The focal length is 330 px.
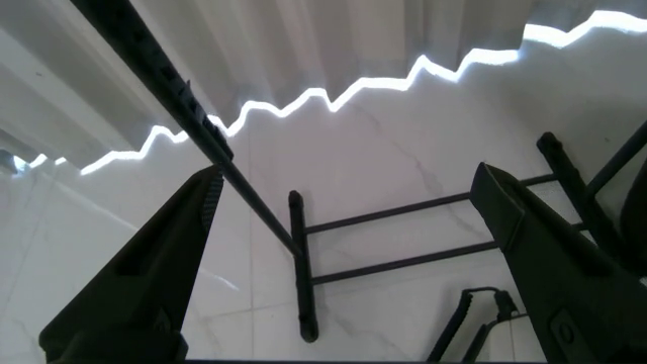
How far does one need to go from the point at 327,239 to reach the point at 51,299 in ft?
2.74

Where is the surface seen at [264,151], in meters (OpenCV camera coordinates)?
(-0.182, -0.105, 1.079)

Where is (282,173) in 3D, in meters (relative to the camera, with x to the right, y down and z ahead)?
(-0.116, -0.031, 1.024)

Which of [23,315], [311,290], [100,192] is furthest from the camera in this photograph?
[100,192]

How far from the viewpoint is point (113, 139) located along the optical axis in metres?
1.10

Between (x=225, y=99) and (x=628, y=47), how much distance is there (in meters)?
1.27

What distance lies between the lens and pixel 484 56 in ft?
3.52

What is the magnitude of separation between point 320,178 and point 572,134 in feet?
2.33

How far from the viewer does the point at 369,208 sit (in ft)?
2.99

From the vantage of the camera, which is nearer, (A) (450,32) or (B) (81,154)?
(A) (450,32)

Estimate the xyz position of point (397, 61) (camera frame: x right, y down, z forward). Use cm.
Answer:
(25.0, -39.3, 105.2)

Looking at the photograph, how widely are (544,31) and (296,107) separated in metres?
0.85

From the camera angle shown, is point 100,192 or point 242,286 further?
point 100,192

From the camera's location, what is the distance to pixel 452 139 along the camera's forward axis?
3.175 feet

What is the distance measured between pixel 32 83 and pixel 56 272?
562 millimetres

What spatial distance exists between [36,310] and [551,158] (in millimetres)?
1503

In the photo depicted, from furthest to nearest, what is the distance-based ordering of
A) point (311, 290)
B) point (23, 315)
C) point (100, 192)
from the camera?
1. point (100, 192)
2. point (23, 315)
3. point (311, 290)

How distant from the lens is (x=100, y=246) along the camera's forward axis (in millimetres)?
1014

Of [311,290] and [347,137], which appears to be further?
[347,137]

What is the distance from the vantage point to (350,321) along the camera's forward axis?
77.4 cm

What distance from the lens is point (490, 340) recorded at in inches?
27.40

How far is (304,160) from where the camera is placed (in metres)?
1.03

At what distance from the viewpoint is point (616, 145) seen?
2.804 ft
